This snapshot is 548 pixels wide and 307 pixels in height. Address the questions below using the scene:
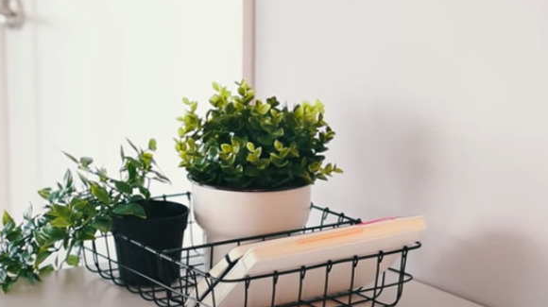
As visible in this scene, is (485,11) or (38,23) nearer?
(485,11)

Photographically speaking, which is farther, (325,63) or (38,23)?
(38,23)

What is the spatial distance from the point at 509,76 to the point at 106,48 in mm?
925

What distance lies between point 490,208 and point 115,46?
34.9 inches

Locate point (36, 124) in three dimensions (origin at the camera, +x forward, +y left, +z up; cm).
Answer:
(181, 53, 6)

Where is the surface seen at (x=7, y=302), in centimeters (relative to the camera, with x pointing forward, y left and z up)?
(82, 27, -15)

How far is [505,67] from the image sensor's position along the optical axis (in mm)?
821

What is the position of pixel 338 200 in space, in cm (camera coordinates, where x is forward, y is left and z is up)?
(106, -8, -6)

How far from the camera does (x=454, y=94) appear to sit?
88 centimetres

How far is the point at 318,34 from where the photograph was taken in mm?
1068

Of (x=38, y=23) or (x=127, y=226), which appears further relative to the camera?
(x=38, y=23)

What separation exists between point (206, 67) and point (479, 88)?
55 cm

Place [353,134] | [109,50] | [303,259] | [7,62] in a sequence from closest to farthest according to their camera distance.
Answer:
[303,259] < [353,134] < [109,50] < [7,62]

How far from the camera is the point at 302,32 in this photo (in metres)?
1.10

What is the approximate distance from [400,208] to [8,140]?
122 centimetres

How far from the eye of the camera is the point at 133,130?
58.3 inches

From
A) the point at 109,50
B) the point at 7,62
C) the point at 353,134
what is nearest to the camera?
the point at 353,134

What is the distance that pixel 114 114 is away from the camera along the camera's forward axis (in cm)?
154

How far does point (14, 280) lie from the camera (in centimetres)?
87

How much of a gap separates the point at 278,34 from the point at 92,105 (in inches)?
23.7

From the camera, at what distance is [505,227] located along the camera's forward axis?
838mm

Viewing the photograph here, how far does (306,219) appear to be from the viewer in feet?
2.97

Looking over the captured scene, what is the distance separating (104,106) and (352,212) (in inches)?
27.7
